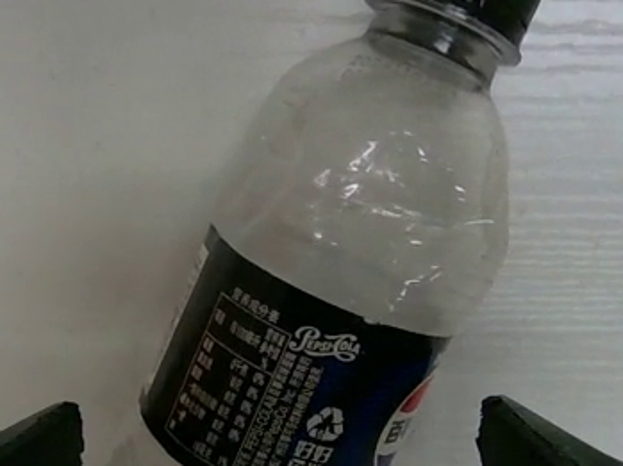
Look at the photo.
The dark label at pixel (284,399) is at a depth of 0.129m.
